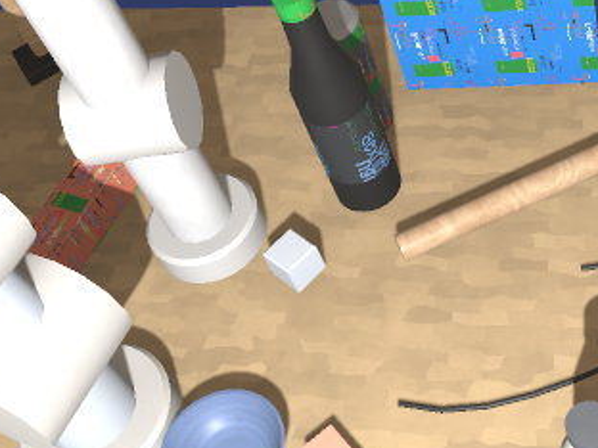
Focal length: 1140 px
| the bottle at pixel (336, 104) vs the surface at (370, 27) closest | The bottle at pixel (336, 104). |
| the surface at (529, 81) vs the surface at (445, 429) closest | The surface at (445, 429). |
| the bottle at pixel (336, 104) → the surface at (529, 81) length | 23 centimeters. |
